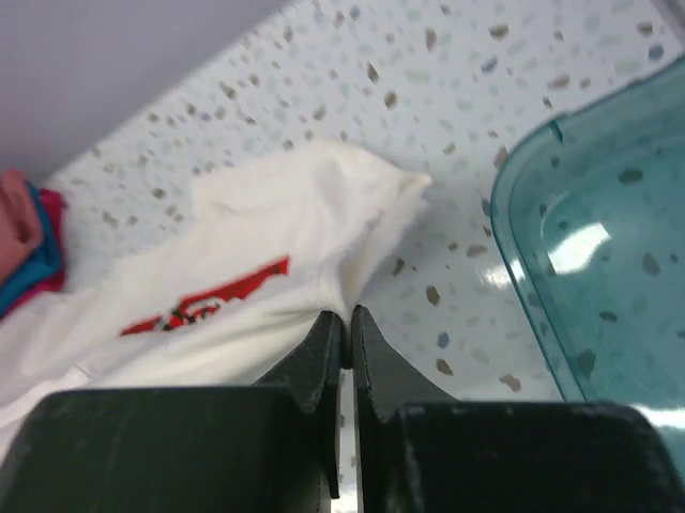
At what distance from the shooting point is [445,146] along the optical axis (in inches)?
17.52

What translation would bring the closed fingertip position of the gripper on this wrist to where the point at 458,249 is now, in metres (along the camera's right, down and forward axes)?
(0.109, -0.032, 0.274)

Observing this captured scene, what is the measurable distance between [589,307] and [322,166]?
312mm

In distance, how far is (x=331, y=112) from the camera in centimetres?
50.9

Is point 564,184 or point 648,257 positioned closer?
point 648,257

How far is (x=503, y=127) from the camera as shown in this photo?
0.424m

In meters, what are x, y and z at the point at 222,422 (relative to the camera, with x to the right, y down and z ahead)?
(-0.010, 0.012, 0.032)

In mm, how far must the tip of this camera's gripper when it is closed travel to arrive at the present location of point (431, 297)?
290

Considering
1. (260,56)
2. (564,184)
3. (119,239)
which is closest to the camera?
(564,184)

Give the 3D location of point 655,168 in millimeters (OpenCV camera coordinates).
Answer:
(266, -83, 364)

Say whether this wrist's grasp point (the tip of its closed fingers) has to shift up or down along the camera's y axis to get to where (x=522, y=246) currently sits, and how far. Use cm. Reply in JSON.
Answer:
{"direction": "up", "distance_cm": 3.2}

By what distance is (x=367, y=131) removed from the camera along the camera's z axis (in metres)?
0.485

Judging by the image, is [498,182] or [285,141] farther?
[285,141]

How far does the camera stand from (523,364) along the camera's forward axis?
0.384 m

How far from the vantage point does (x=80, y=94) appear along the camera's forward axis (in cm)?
62.1

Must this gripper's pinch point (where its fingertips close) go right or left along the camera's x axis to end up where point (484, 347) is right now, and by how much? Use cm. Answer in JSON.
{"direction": "right", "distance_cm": 12.8}

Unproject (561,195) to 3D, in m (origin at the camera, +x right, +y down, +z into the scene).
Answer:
(0.196, -0.064, 0.389)

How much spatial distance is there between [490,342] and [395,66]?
1.064 ft

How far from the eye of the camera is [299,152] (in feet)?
1.673

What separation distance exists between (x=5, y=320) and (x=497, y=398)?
786mm

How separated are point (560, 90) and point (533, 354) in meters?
0.256

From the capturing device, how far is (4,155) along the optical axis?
0.683m

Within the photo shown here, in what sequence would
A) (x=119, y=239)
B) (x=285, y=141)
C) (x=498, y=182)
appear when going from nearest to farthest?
(x=498, y=182), (x=285, y=141), (x=119, y=239)

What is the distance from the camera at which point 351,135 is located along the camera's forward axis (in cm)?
49.3

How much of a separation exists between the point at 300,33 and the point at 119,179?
354mm

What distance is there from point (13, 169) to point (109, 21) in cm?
32.9

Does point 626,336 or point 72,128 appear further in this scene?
point 72,128
